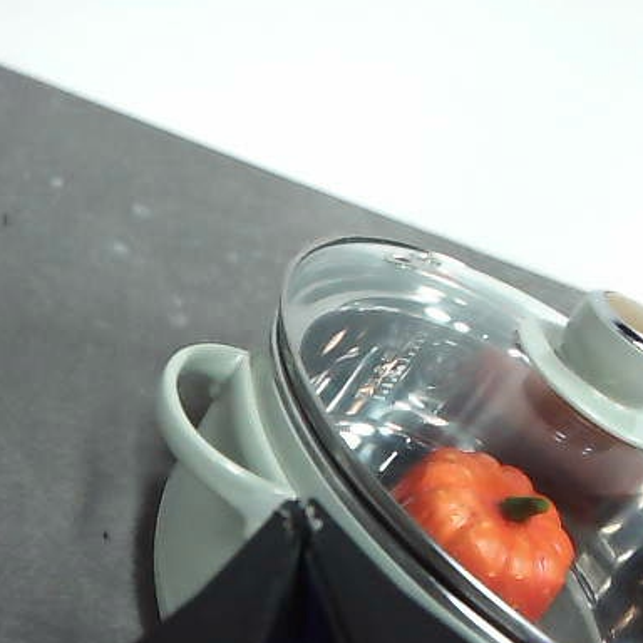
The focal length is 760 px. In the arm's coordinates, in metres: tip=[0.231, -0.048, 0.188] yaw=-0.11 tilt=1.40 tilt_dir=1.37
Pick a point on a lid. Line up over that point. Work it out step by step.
Lid: at (491, 461)
Spot straight below the gripper: below the image
Gap right in the image ≈ 0.129 m
Gap up in the image ≈ 0.168 m
Image right, in the arm's axes = (cos(yaw), sin(yaw)) = (cos(-0.11), sin(-0.11)) = (0.994, -0.110)
Image up, in the arm's axes = (-sin(yaw), cos(yaw)) = (0.110, 0.994)
Move = gap right * image right + gap up * image up = 0.129 * (0.994, -0.110) + 0.168 * (0.110, 0.994) = (0.147, 0.153) m
New position = tip + move = (0.231, -0.048) + (0.147, 0.153) = (0.378, 0.105) m
Length of the move = sqrt(0.147^2 + 0.153^2) = 0.212 m
Lined up before the move (within 0.02 m)? 0.212 >= 0.02, so no
